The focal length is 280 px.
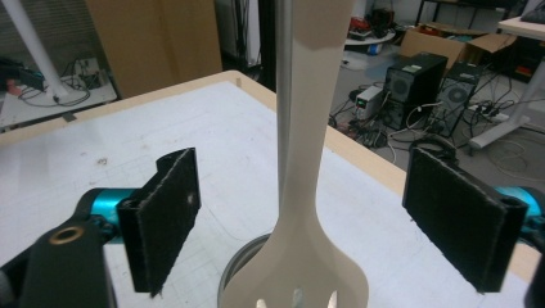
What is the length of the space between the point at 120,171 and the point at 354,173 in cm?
37.8

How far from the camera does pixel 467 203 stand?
74mm

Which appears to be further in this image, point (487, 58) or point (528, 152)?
point (487, 58)

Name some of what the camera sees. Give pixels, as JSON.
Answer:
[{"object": "spatula", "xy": [312, 161]}]

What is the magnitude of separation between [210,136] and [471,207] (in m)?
0.489

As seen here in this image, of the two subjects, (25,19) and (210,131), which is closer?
(210,131)

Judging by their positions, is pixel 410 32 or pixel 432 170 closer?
pixel 432 170

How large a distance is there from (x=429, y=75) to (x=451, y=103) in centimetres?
19.8

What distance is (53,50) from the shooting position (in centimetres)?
233.8

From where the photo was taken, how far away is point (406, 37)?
2338 mm

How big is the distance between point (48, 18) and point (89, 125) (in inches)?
95.20

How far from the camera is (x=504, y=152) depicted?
1.484m

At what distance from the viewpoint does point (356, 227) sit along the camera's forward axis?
346 mm

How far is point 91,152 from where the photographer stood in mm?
507

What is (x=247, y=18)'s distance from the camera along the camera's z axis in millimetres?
1496

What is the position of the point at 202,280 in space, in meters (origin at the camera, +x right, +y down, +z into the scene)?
(-0.076, 0.138, 0.304)

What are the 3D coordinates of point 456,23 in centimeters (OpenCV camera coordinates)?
(179.6, -126.9, 268.7)

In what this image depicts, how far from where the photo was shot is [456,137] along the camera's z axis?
159.5 centimetres
